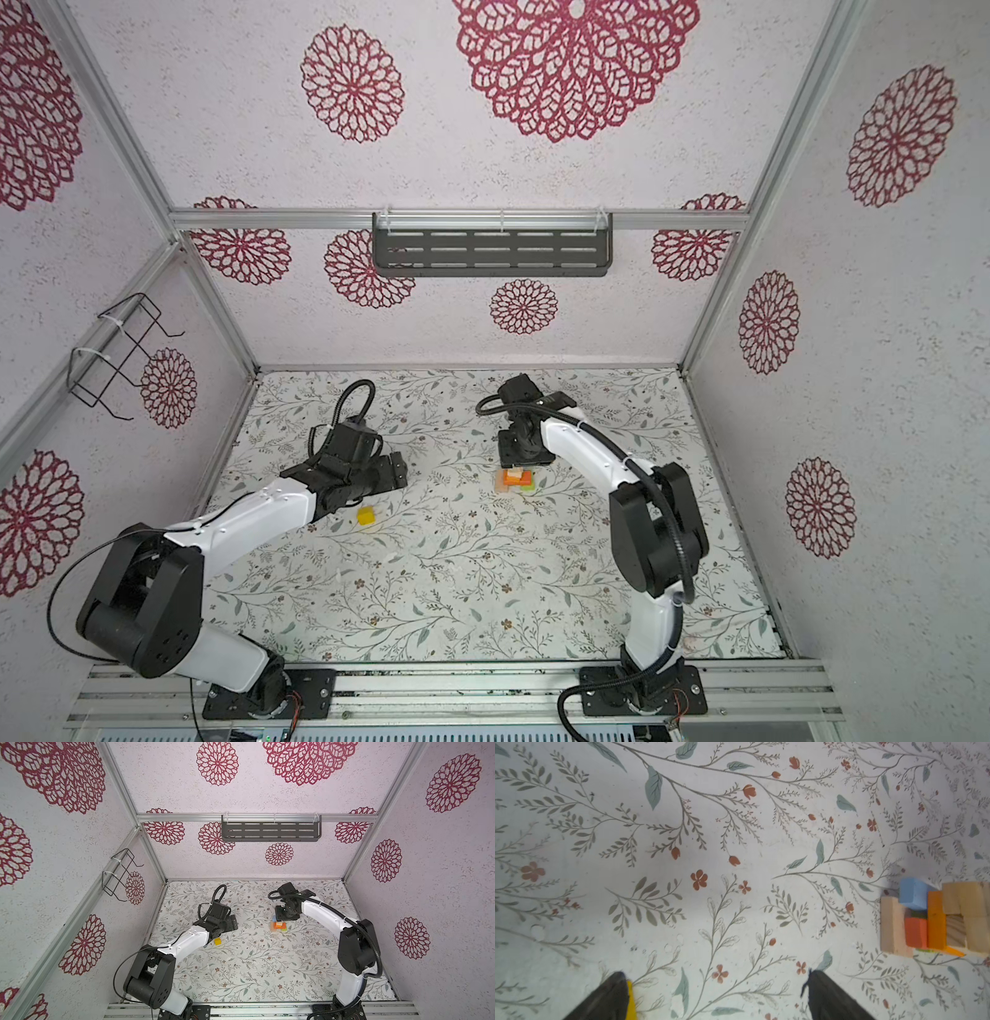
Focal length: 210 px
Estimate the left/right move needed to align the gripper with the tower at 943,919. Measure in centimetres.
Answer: right by 23.0
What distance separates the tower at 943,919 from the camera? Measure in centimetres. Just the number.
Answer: 21.4
